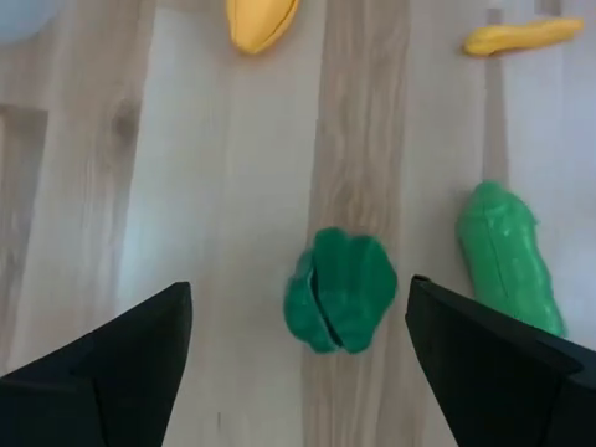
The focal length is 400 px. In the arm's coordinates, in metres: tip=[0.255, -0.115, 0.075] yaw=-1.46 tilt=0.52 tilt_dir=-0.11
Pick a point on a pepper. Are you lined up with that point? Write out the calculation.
Pepper: pixel (340, 288)
Spot straight below the gripper: (259, 294)
Offset right in the picture ≈ 0.025 m
Offset up in the picture ≈ 0.002 m
Picture right, in the arm's axes = (cos(yaw), sin(yaw)) = (cos(-1.46), sin(-1.46)) = (0.111, -0.994)
Picture up, in the arm's axes = (-sin(yaw), cos(yaw)) = (0.994, 0.111)
Move = offset right · picture right + offset up · picture up = 0.025 · (0.111, -0.994) + 0.002 · (0.994, 0.111) = (0.005, -0.025) m
New position = tip + move = (0.255, -0.115) + (0.005, -0.025) = (0.260, -0.140) m
Distance to move = √(0.005² + (-0.025)²) = 0.025 m
Lined up (within 0.02 m)? 0.025 ≥ 0.02, so no
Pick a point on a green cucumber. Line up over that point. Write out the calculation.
Green cucumber: pixel (505, 256)
Spot straight below the gripper: (259, 294)
Offset right in the picture ≈ 0.108 m
Offset up in the picture ≈ 0.016 m
Picture right, in the arm's axes = (cos(yaw), sin(yaw)) = (cos(-1.46), sin(-1.46)) = (0.111, -0.994)
Picture up, in the arm's axes = (-sin(yaw), cos(yaw)) = (0.994, 0.111)
Move = offset right · picture right + offset up · picture up = 0.108 · (0.111, -0.994) + 0.016 · (0.994, 0.111) = (0.028, -0.106) m
New position = tip + move = (0.255, -0.115) + (0.028, -0.106) = (0.283, -0.221) m
Distance to move = √(0.028² + (-0.106)²) = 0.110 m
Lined up before the move (within 0.02 m)? 0.110 ≥ 0.02, so no
